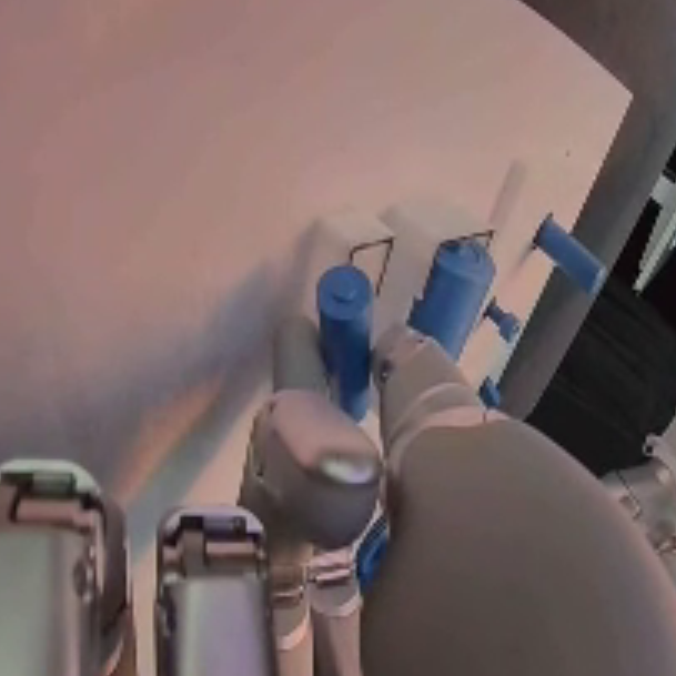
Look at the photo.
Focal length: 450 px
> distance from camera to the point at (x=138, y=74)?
Around 74 millimeters
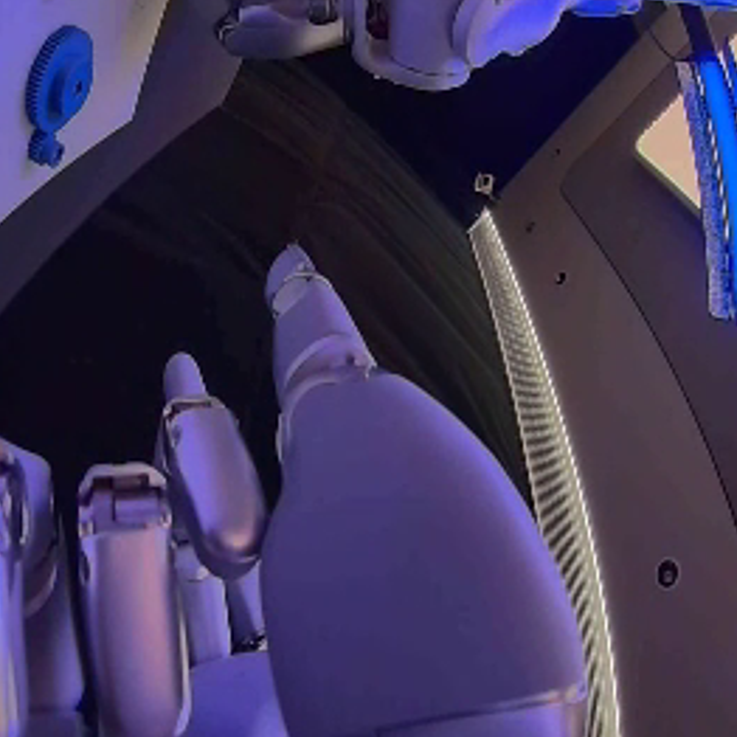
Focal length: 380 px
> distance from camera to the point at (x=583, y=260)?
Around 2252 millimeters
